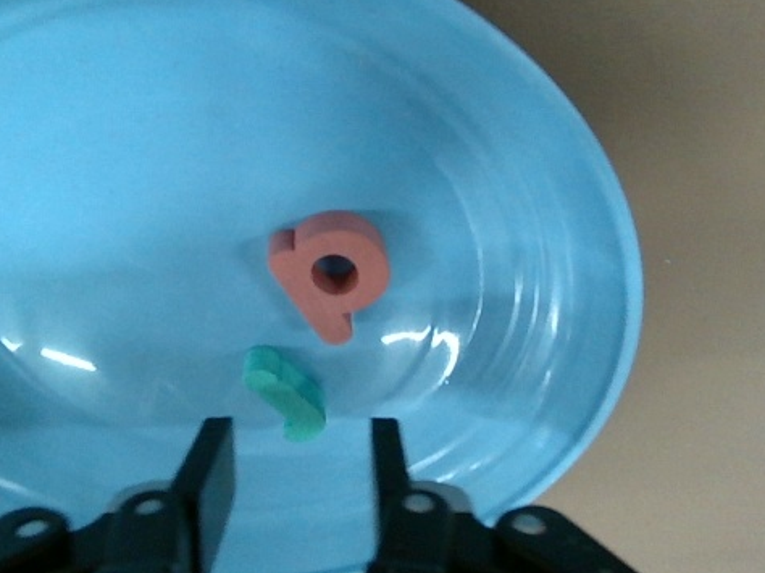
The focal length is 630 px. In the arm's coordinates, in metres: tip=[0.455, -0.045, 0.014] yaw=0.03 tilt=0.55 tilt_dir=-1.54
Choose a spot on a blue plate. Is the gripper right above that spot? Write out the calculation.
Blue plate: pixel (13, 113)
Where the gripper would land: (301, 422)
Offset right in the image ≈ -0.053 m
Offset up in the image ≈ 0.091 m
Image right, in the arm's axes = (cos(yaw), sin(yaw)) = (cos(0.03), sin(0.03)) = (1.000, 0.030)
Image up, in the arm's axes = (-sin(yaw), cos(yaw)) = (-0.030, 1.000)
Move = offset right · image right + offset up · image up = -0.053 · (1.000, 0.030) + 0.091 · (-0.030, 1.000) = (-0.056, 0.089) m
New position = tip + move = (0.455, -0.045) + (-0.056, 0.089) = (0.399, 0.044) m
Length of the move = √((-0.056)² + 0.089²) = 0.105 m
Lined up (within 0.02 m)? 0.105 ≥ 0.02, so no
